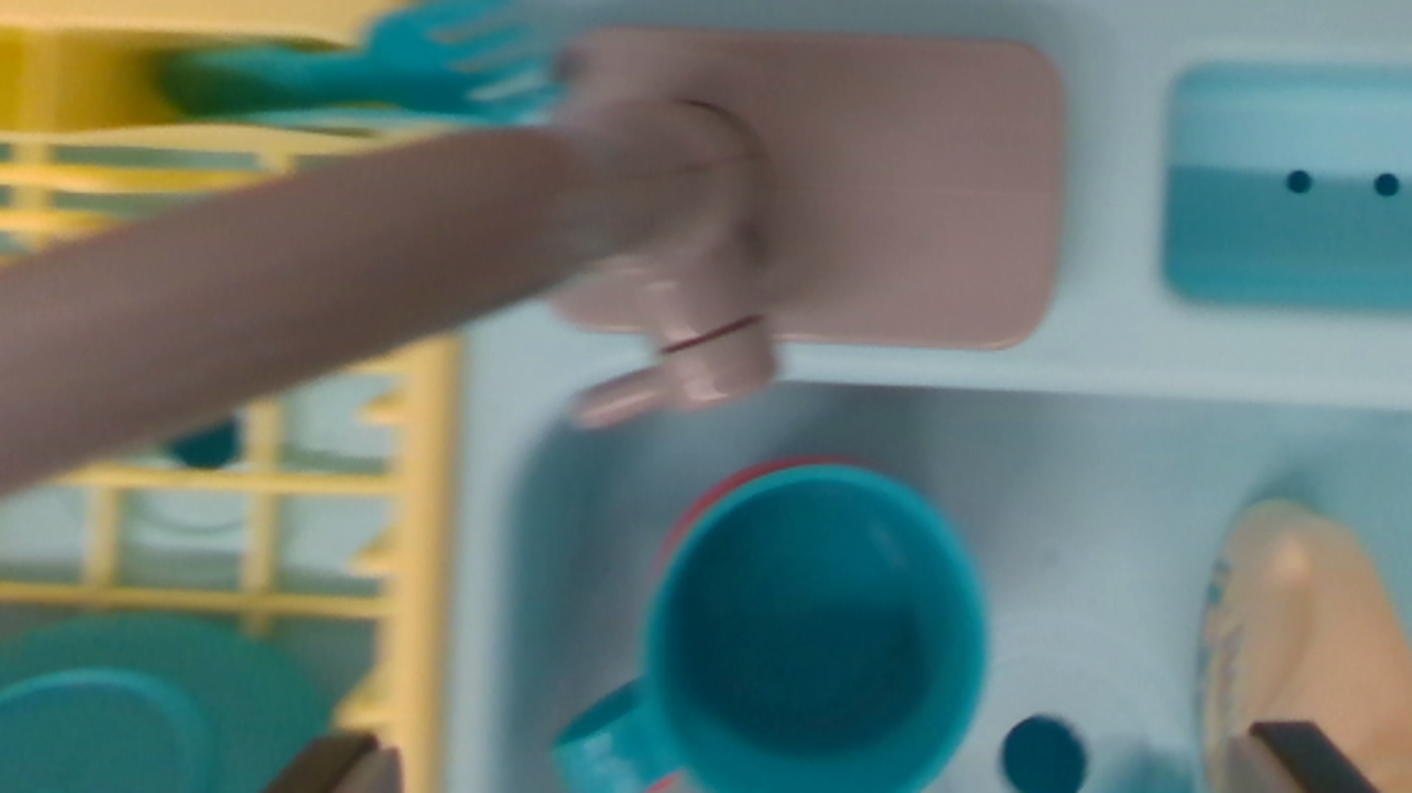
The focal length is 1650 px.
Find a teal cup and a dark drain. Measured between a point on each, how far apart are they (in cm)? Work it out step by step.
Teal cup: pixel (813, 642), depth ~ 32.1 cm
Dark drain: pixel (1044, 756), depth ~ 34.2 cm
Gap across the image ~ 5.5 cm
Depth gap = 34.2 - 32.1 = 2.1 cm
Straight-line distance = sqrt(gap across the image**2 + depth gap**2) = sqrt(5.5**2 + 2.1**2) = 5.9 cm
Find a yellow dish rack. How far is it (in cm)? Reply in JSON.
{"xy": [433, 454], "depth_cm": 27.6}
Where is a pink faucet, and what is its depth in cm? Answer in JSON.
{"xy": [672, 199], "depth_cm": 20.8}
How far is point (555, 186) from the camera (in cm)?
15.6
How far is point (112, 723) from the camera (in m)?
0.31
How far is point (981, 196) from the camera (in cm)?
26.0
